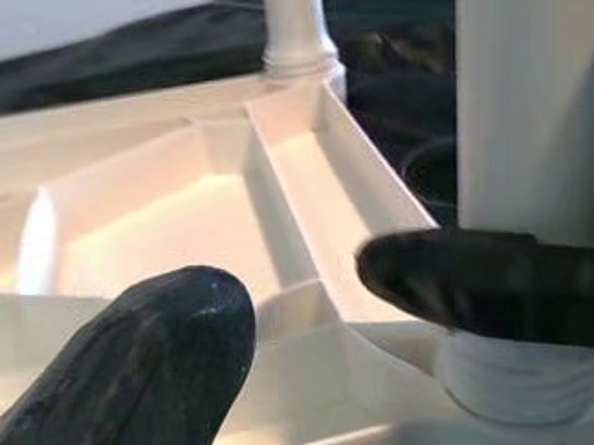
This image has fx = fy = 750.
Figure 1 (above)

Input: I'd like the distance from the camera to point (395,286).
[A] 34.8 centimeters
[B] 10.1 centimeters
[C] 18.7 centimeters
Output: [C] 18.7 centimeters
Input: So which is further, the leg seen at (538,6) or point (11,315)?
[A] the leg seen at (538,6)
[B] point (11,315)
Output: [B] point (11,315)
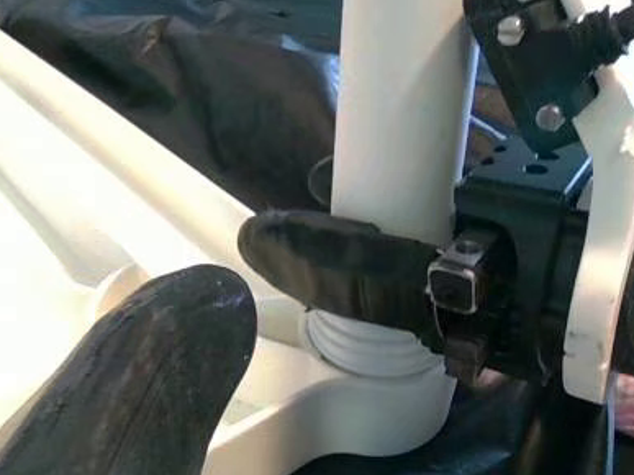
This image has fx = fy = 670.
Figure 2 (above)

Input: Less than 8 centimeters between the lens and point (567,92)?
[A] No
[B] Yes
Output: [A] No
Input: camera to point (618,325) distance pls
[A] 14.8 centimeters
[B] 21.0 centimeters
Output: [A] 14.8 centimeters
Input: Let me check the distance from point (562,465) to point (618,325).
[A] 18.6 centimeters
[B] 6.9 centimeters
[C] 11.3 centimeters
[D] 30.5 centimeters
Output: [B] 6.9 centimeters
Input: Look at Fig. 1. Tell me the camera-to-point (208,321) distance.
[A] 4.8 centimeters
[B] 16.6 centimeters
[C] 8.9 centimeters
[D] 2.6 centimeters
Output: [C] 8.9 centimeters
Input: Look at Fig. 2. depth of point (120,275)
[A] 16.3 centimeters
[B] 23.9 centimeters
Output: [B] 23.9 centimeters
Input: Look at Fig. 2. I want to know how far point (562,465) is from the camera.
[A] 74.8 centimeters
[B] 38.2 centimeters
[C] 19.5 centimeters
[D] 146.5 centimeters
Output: [C] 19.5 centimeters
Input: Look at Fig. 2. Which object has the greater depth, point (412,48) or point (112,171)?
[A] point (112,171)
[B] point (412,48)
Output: [A] point (112,171)
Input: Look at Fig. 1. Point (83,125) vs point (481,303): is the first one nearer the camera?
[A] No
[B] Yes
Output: [A] No
